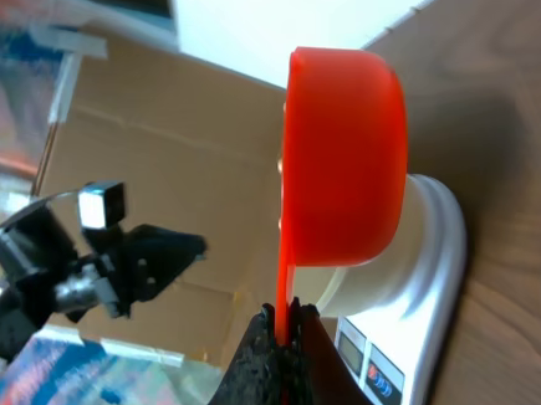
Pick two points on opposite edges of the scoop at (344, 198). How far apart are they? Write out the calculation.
Real size ~ 2.6 cm
Endpoints: (283, 195), (402, 201)
Apparent size = sqrt((402 - 283)**2 + (201 - 195)**2) = 119 px
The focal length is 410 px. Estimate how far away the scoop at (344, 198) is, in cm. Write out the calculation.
Depth = focal length * real size / apparent size = 410 * 2.6 / 119 = 9.0 cm
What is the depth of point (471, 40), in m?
0.394
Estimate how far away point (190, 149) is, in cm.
111.0
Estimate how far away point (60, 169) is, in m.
1.062
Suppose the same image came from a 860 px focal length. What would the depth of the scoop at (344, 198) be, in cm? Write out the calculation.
Depth = focal length * real size / apparent size = 860 * 2.6 / 119 = 18.8 cm
